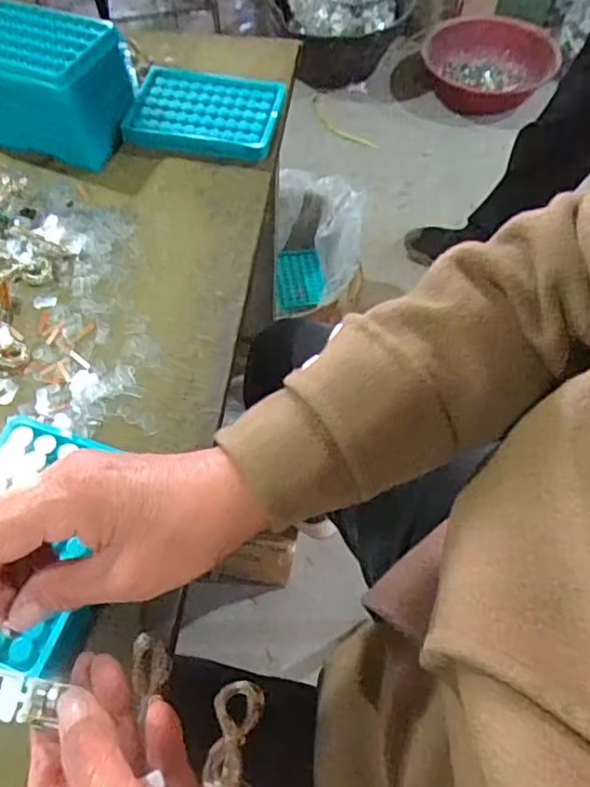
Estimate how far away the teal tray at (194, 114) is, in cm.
54.4
